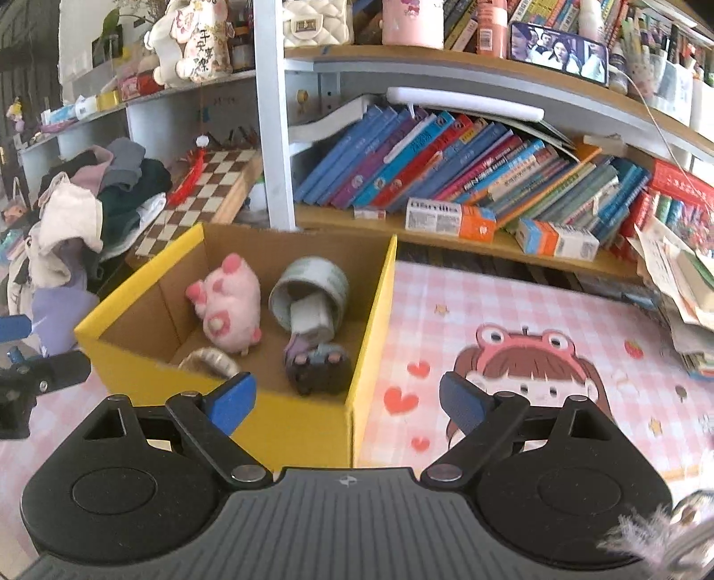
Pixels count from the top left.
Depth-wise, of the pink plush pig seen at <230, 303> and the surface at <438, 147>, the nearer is the pink plush pig seen at <230, 303>.
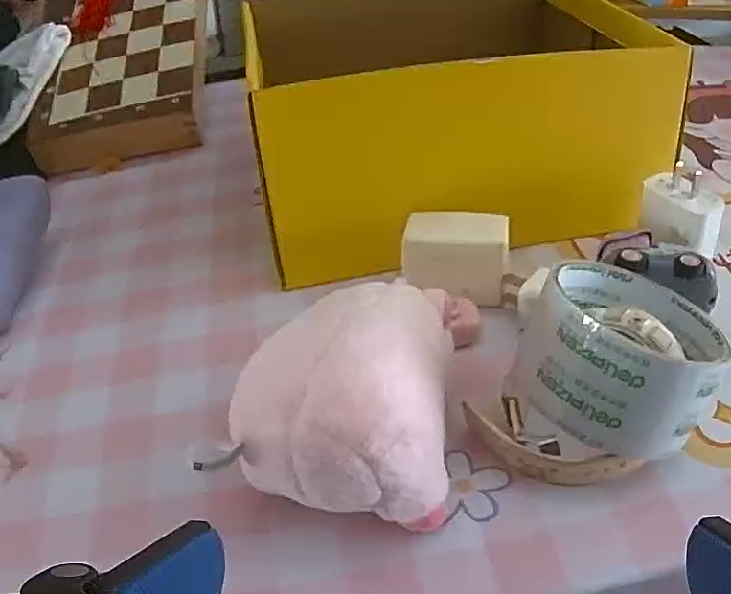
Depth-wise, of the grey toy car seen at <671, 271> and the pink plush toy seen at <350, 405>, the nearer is the pink plush toy.
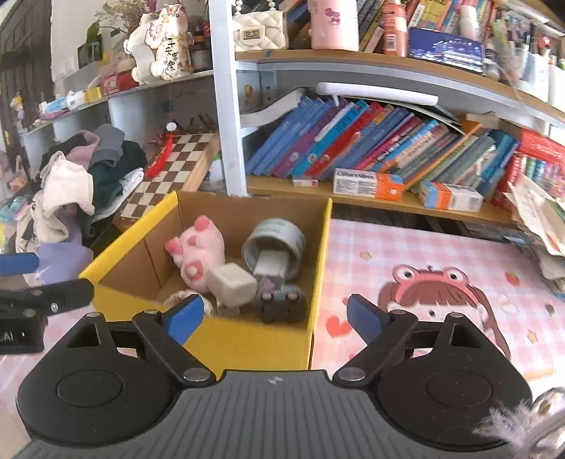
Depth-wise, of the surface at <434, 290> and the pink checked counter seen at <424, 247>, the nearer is the surface at <434, 290>.
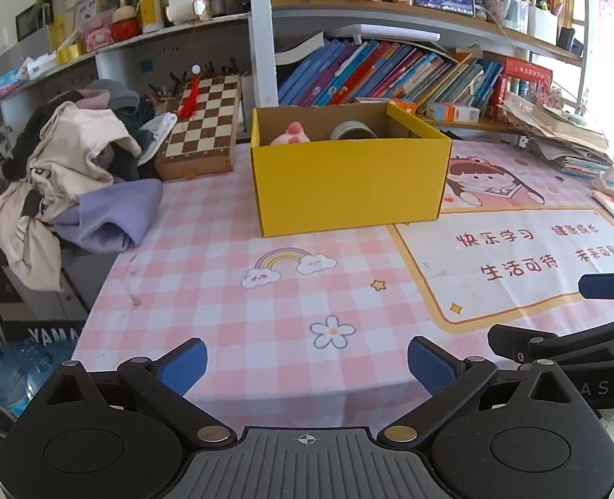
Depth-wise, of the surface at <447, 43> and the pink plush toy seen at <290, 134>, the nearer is the pink plush toy seen at <290, 134>.
